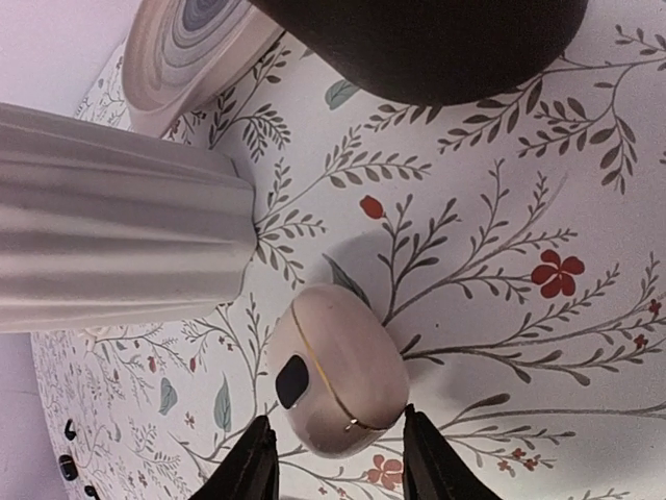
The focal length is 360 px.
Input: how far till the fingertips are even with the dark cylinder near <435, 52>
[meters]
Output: 0.026m
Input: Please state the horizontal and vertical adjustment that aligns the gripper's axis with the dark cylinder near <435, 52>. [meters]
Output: 0.023m to the right, 0.098m up
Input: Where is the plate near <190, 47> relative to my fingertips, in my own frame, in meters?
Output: 0.087m to the left, 0.120m up, 0.150m forward
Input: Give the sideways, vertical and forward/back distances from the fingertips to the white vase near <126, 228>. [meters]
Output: 0.066m to the left, 0.051m up, 0.029m forward
